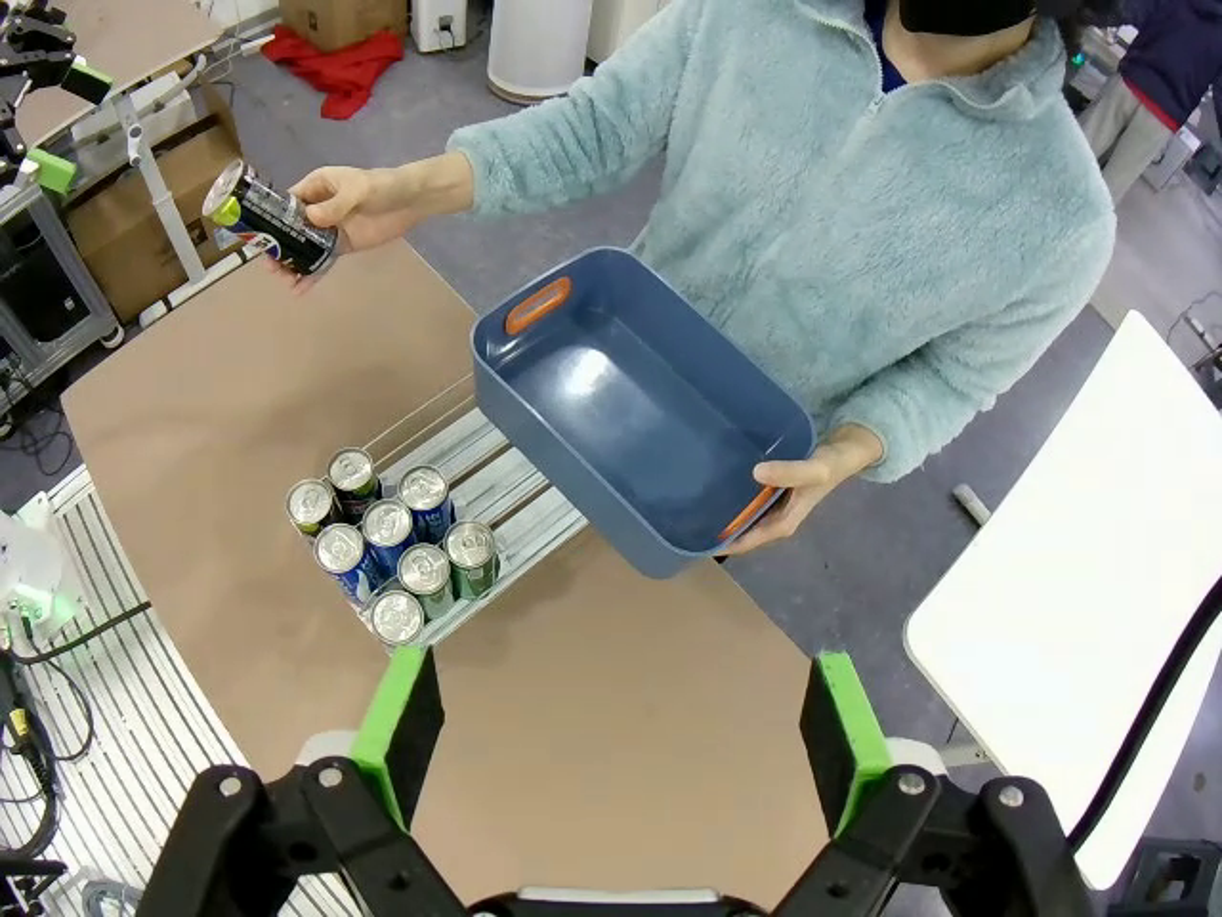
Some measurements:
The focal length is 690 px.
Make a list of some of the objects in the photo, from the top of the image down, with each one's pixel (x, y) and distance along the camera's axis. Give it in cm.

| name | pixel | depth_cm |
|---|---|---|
| white cylindrical bin | [537, 52] | 224.2 |
| red cloth | [348, 77] | 235.1 |
| cardboard box | [117, 232] | 154.5 |
| white table | [1049, 635] | 88.6 |
| white table | [155, 728] | 76.4 |

